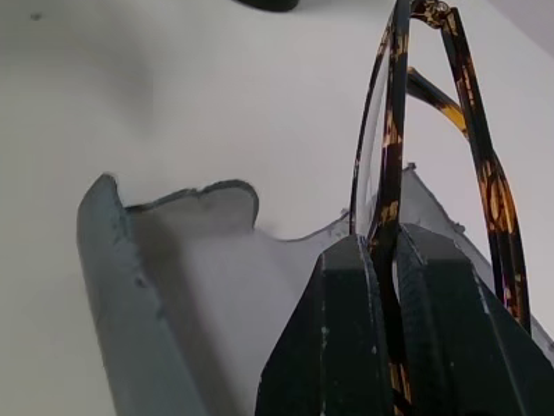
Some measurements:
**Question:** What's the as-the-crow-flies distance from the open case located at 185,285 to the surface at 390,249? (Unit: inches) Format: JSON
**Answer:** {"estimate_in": 4.1}

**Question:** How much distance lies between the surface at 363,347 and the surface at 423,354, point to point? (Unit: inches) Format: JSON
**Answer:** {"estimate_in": 0.3}

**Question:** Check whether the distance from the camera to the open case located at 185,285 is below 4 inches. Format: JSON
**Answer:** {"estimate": false}

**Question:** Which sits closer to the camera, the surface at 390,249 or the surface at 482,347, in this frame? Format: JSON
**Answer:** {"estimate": "surface at 482,347"}

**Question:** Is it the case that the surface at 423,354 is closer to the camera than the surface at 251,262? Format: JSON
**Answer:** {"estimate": true}

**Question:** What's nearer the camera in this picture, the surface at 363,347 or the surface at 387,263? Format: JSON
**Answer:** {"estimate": "surface at 363,347"}

